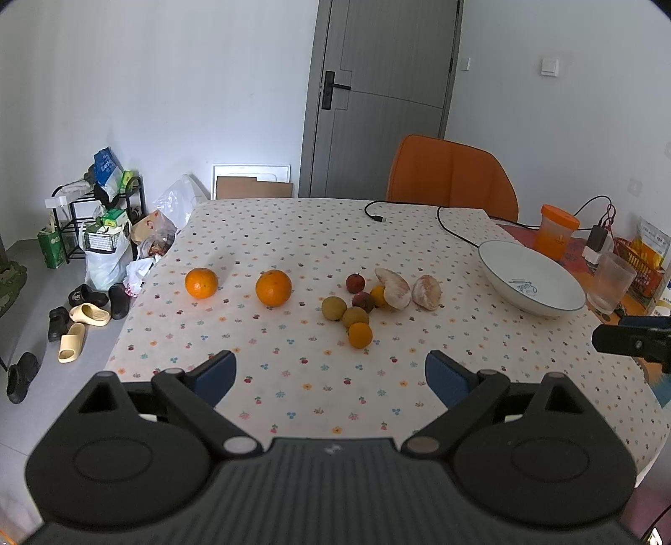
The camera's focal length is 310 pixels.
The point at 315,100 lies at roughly 155.3cm from the camera.
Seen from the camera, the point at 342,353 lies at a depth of 30.7cm.
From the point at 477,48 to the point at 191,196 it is 182.5cm.
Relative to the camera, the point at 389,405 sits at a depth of 25.9cm.
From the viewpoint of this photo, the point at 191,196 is 151.7cm away.
